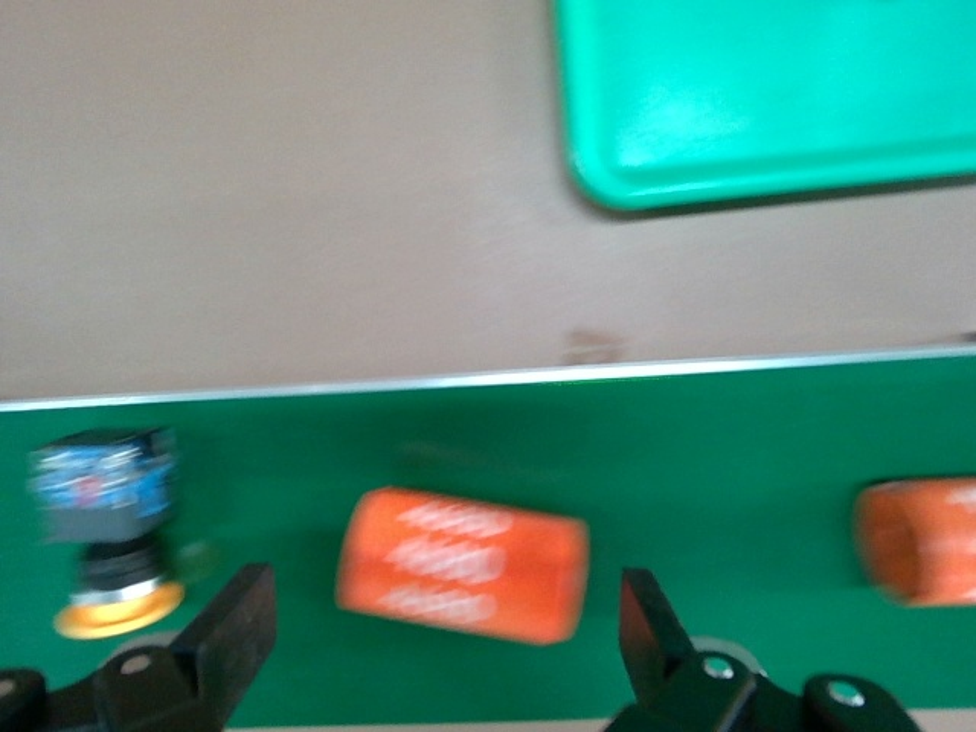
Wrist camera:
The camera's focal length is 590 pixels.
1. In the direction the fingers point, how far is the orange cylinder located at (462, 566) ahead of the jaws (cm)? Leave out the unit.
3.7
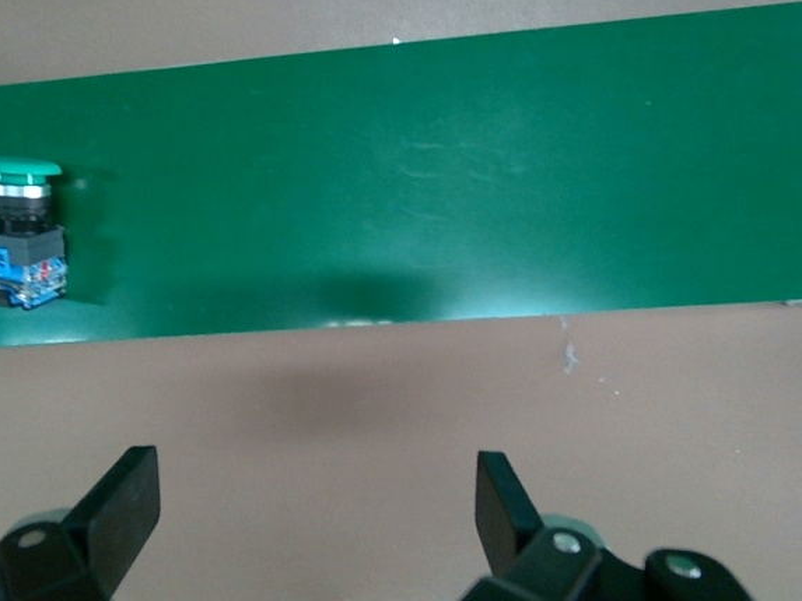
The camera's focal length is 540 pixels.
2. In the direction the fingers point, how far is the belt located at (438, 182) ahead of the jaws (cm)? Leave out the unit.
13.3
